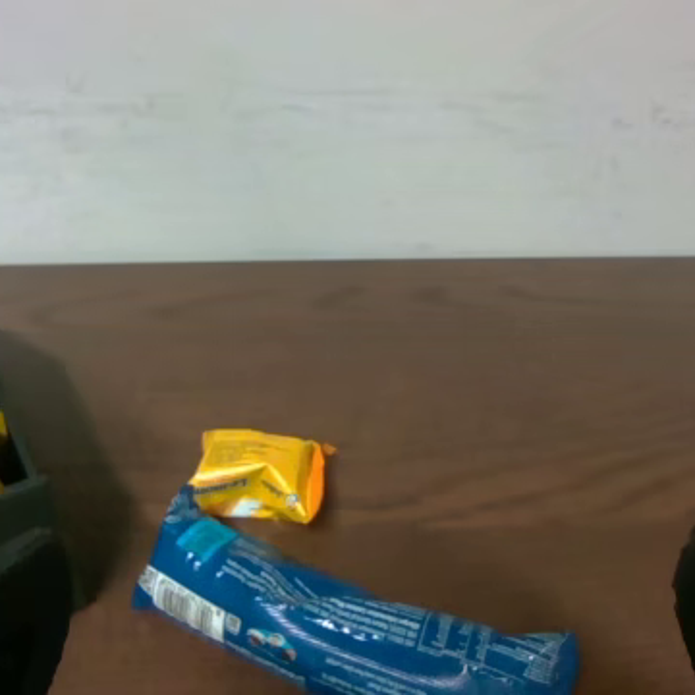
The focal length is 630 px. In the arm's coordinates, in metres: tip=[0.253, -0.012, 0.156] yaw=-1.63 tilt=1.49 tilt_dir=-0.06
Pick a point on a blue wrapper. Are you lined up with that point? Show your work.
Blue wrapper: pixel (346, 643)
Where the gripper would land if it went straight down: below the image
Gap right in the image ≈ -0.011 m
Gap up in the image ≈ 0.078 m
Image right, in the arm's axes = (cos(yaw), sin(yaw)) = (cos(-1.63), sin(-1.63)) = (-0.059, -0.998)
Image up, in the arm's axes = (-sin(yaw), cos(yaw)) = (0.998, -0.059)
Move = gap right × image right + gap up × image up = -0.011 × (-0.059, -0.998) + 0.078 × (0.998, -0.059) = (0.078, 0.006) m
Target = tip + move = (0.253, -0.012) + (0.078, 0.006) = (0.331, -0.006) m
Distance to move = √(0.078² + 0.006²) = 0.078 m
Lined up (within 0.02 m)? 0.078 ≥ 0.02, so no
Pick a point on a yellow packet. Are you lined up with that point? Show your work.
Yellow packet: pixel (255, 481)
Where the gripper would land if it went straight down: below the image
Gap right in the image ≈ -0.059 m
Gap up in the image ≈ 0.172 m
Image right, in the arm's axes = (cos(yaw), sin(yaw)) = (cos(-1.63), sin(-1.63)) = (-0.059, -0.998)
Image up, in the arm's axes = (-sin(yaw), cos(yaw)) = (0.998, -0.059)
Move = gap right × image right + gap up × image up = -0.059 × (-0.059, -0.998) + 0.172 × (0.998, -0.059) = (0.175, 0.049) m
Target = tip + move = (0.253, -0.012) + (0.175, 0.049) = (0.428, 0.037) m
Distance to move = √(0.175² + 0.049²) = 0.182 m
Lined up (within 0.02 m)? 0.182 ≥ 0.02, so no
